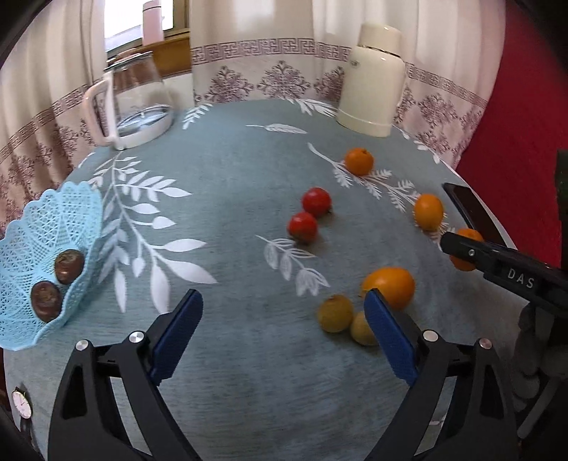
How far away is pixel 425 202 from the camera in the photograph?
0.664ft

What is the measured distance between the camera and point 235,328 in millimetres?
141

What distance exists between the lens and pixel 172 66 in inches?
16.30

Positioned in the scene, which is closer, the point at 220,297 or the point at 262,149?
the point at 220,297

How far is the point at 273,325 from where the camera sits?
5.69 inches

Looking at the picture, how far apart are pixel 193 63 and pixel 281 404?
24.75 inches

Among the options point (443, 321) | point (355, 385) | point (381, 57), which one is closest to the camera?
point (355, 385)

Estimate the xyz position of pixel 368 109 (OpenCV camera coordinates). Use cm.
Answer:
(16.7, -23.7, 34.9)

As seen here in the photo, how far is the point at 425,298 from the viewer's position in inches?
6.20

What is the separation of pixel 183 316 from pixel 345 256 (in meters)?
0.143

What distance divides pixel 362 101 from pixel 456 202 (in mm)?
251

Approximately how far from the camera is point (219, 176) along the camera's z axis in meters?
0.259

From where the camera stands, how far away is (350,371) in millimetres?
120

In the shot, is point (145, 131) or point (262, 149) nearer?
point (262, 149)

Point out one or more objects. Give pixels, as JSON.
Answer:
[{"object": "wristwatch", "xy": [22, 408]}, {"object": "light blue lace basket", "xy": [21, 248]}, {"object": "glass kettle", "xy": [135, 106]}]

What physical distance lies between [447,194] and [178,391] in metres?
0.403

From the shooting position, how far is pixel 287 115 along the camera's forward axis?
1.340ft

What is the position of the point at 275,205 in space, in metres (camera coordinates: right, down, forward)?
(-0.007, -0.028, 0.227)
